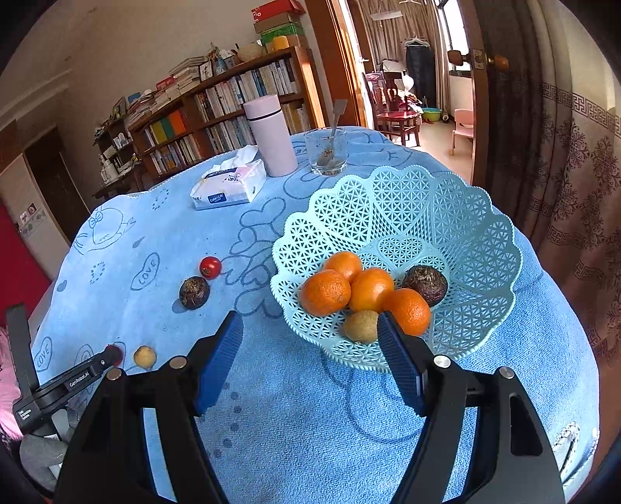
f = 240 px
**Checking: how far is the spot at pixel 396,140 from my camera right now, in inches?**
Roughly 99.9 inches.

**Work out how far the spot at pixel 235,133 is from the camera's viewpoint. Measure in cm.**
Roughly 132.6 centimeters.

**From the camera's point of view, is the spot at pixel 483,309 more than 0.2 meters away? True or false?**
False.

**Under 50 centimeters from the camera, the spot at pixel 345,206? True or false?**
True.

